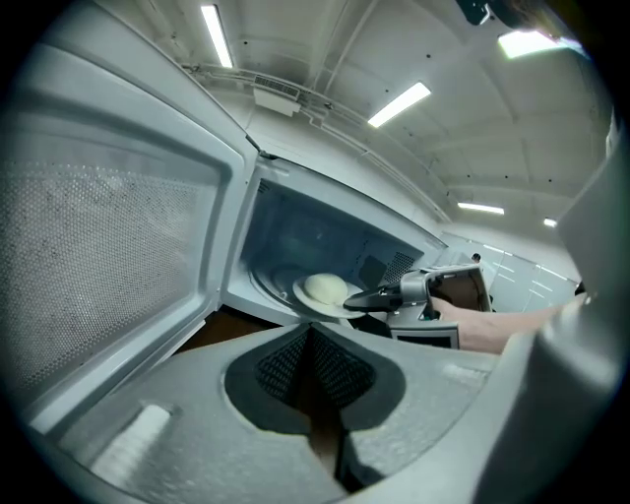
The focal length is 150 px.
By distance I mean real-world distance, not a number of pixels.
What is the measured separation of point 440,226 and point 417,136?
2.97 metres

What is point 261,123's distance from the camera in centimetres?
254.8

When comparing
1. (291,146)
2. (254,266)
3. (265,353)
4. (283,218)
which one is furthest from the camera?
(291,146)

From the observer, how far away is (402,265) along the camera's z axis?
268mm

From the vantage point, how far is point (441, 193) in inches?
129.34

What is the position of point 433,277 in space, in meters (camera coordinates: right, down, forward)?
(0.136, 0.030, 0.139)

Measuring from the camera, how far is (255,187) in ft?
0.59

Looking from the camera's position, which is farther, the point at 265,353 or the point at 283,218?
the point at 283,218

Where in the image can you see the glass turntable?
[268, 286]

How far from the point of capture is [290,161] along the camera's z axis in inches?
6.81

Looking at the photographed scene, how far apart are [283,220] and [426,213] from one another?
4840mm

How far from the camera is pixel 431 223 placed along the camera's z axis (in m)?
3.85

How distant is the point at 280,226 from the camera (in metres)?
0.46

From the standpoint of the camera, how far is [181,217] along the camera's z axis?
0.329ft

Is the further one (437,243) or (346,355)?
(437,243)

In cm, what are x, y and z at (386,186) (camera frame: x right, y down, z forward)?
(181.5, -157.8, 329.4)

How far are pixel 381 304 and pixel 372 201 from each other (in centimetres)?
14.1

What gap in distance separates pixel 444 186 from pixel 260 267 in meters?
5.15
